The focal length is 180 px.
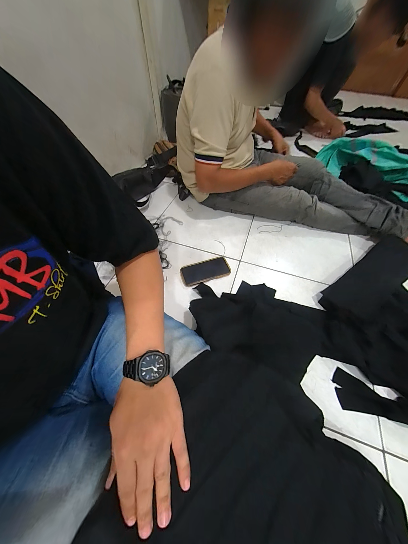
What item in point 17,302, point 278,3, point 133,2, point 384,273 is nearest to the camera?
point 17,302

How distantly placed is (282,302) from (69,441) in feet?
1.812

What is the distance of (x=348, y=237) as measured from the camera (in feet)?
2.325

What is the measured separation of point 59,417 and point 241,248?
638mm

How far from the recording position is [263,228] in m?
0.745

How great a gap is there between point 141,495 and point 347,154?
4.414 feet

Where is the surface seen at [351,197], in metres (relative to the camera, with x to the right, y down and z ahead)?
(0.555, -0.282, 0.665)

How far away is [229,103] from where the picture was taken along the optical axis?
465 millimetres

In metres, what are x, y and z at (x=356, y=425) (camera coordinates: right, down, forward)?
(0.335, 0.337, 0.388)

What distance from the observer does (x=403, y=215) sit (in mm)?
604

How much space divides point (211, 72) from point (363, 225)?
707 mm

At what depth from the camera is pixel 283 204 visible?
670mm

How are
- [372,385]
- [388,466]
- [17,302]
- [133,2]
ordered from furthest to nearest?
[133,2], [372,385], [388,466], [17,302]

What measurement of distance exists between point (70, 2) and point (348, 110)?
1.960 m

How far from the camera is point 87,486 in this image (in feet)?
0.771

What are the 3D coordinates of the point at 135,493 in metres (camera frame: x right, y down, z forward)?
(-0.075, 0.245, 0.195)

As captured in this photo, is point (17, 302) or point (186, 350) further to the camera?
point (186, 350)

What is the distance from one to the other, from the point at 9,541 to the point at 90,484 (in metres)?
0.094

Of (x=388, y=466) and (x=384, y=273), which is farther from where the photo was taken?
(x=384, y=273)

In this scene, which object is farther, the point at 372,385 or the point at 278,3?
the point at 372,385

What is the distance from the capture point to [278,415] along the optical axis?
0.923 feet

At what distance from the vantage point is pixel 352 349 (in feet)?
1.505

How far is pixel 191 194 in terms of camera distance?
0.830m
